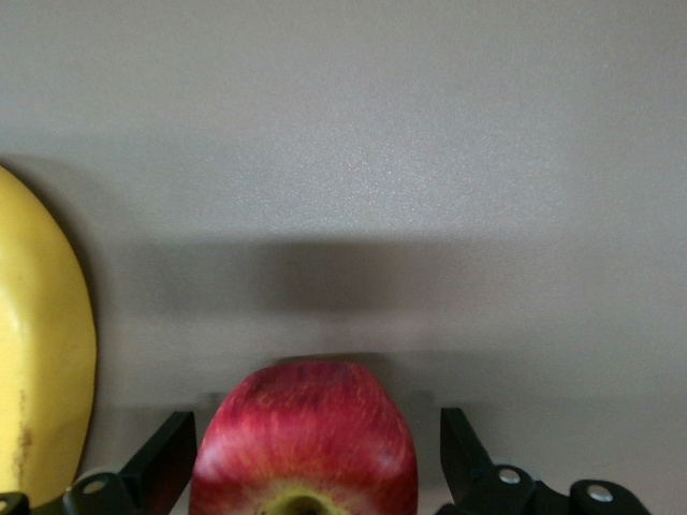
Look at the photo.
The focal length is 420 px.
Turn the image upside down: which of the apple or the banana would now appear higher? the apple
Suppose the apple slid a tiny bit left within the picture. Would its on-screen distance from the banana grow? no
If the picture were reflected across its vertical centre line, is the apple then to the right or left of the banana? left
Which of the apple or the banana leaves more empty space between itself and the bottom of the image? the banana
